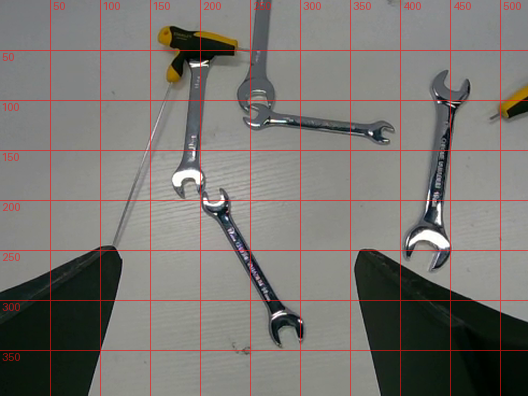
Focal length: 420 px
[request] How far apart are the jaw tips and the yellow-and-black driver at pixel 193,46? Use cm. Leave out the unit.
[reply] 29.5
